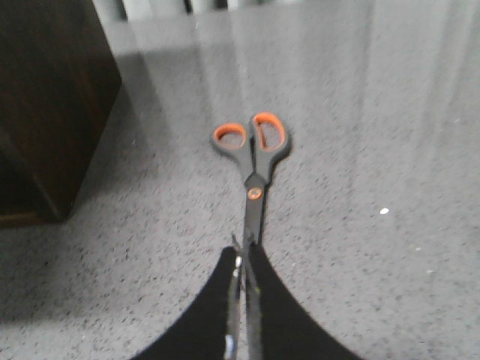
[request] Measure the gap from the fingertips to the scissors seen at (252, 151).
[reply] Approx. 9.5 in
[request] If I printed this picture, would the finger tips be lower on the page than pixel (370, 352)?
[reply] No
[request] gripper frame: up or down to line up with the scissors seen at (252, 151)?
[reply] Down
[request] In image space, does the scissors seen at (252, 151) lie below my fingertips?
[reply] No
